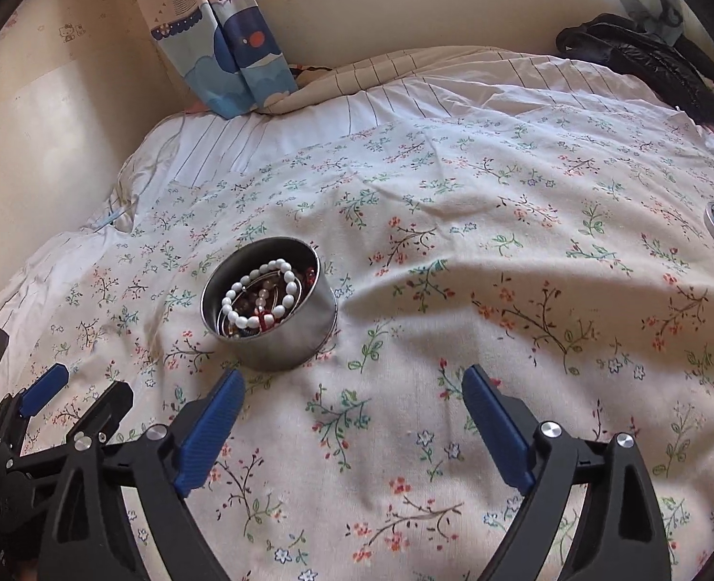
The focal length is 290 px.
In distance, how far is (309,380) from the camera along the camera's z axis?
0.617 feet

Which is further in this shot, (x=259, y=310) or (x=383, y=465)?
(x=259, y=310)

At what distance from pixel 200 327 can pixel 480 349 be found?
229 millimetres

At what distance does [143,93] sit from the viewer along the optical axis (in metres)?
0.702

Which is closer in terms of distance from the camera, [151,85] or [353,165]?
[353,165]

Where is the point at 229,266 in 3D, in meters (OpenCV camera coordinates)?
(-0.108, -0.020, 0.232)

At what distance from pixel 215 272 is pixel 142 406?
0.454ft

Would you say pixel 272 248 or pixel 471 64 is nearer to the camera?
pixel 272 248

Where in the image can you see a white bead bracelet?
[257, 297]

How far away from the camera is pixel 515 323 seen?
157mm

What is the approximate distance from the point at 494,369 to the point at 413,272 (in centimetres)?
8.2

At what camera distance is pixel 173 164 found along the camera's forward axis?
56.2cm

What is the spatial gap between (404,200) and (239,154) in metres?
0.536

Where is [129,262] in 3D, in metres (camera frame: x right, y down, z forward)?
(-0.392, -0.049, 0.394)

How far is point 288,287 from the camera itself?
205 mm

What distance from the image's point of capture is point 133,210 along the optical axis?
1.690ft

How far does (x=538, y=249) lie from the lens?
17.2 cm

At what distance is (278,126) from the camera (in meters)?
0.669
